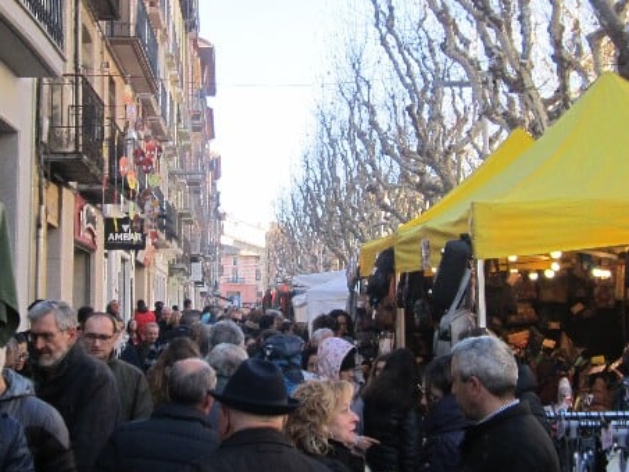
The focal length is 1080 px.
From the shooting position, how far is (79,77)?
16.8m

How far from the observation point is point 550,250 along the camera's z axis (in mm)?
6972

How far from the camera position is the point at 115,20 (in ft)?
73.6

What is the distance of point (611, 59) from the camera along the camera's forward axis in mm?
23920

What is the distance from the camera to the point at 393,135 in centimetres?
3443

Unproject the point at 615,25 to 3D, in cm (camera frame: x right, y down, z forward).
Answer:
(302, -212, 1100)

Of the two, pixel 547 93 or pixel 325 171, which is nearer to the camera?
pixel 547 93

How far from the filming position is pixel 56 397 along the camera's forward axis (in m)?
5.56

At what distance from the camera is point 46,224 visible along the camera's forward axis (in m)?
15.8

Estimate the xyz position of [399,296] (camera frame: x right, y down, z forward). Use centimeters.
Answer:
(95, 68, 1234)

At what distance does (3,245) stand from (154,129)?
29.1 metres

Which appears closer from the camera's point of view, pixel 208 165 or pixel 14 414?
pixel 14 414

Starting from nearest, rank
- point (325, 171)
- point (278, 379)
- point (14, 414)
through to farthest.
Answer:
point (278, 379) < point (14, 414) < point (325, 171)

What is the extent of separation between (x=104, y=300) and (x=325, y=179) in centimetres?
2457

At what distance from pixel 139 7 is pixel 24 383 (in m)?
22.2

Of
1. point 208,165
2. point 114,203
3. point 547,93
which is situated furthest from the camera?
point 208,165

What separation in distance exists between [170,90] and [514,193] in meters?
36.5

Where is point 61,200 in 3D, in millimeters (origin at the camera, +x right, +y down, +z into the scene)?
(-4020, -563, 17018)

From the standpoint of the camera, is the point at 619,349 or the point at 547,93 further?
the point at 547,93

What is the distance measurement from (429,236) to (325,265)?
2310 inches

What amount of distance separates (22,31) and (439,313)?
6088 millimetres

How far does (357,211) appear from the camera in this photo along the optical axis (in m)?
42.3

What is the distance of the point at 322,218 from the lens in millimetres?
51638
